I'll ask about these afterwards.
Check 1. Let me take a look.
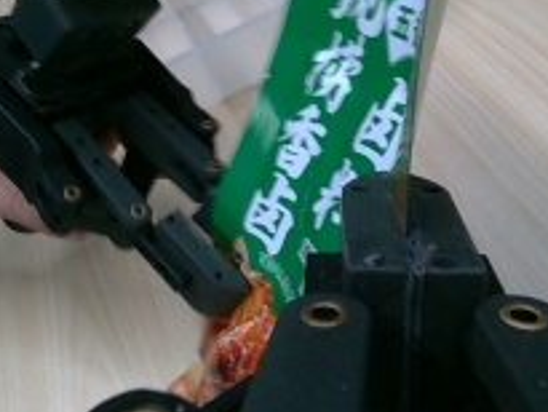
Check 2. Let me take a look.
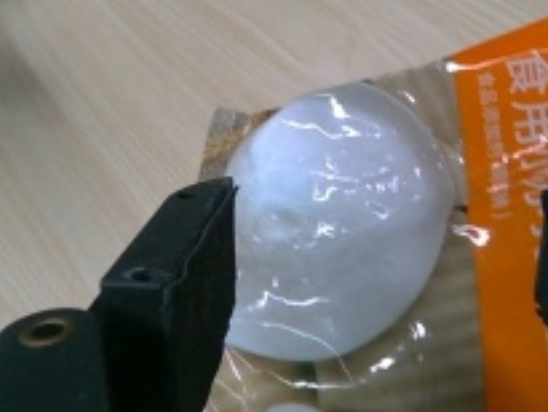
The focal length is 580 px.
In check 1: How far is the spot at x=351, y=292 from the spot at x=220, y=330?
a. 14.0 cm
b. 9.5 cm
a
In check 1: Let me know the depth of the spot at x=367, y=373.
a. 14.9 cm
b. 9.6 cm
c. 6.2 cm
c
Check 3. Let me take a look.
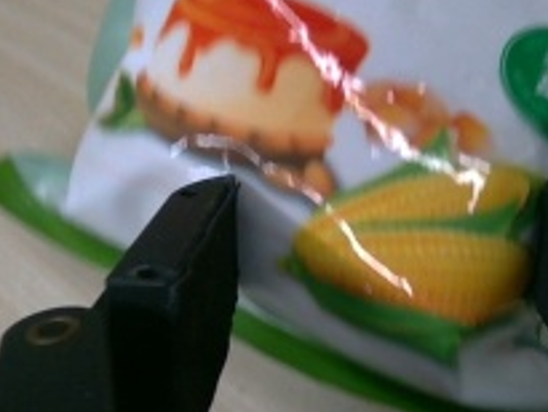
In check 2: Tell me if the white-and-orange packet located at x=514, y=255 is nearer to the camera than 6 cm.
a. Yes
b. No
b
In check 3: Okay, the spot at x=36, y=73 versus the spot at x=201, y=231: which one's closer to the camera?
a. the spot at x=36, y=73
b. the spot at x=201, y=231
b
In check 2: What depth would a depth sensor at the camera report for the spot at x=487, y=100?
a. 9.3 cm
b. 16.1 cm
b
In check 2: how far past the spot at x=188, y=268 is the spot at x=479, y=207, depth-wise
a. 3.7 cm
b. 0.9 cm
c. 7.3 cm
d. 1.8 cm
c
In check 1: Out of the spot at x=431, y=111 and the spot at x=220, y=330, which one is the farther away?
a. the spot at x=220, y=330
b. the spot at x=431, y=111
b
